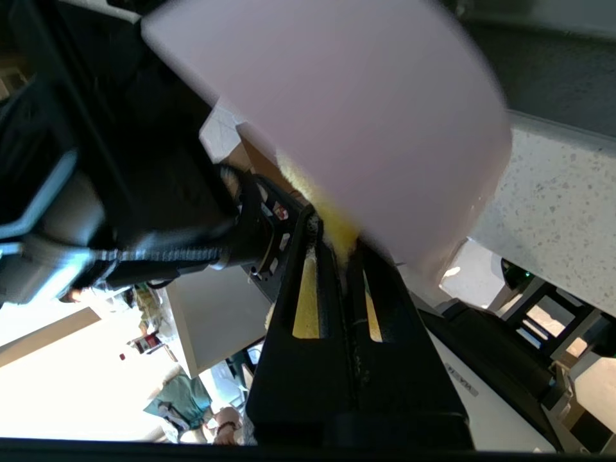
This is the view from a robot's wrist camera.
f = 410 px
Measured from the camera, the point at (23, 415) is 305.4 centimeters away.
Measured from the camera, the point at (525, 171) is 27.8 centimeters away.
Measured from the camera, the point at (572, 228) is 26.8 centimeters away.
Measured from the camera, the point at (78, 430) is 318.8 centimeters away.
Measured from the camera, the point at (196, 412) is 379.5 centimeters away.
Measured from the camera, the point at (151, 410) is 371.7 centimeters away.
